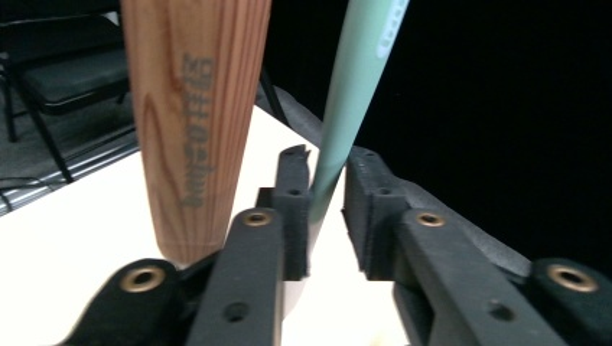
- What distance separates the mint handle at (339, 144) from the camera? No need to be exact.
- 4 inches.
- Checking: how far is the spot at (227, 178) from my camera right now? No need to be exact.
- 3 inches.
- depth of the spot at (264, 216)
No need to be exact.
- 3 inches.
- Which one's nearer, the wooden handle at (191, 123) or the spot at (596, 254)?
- The wooden handle at (191, 123).
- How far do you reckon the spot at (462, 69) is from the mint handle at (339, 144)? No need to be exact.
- 45 inches.
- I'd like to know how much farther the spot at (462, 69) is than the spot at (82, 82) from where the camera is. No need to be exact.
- 6 inches.
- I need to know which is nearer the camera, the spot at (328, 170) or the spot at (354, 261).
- The spot at (328, 170).
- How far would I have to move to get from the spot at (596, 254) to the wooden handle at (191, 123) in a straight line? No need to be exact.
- 58 inches.
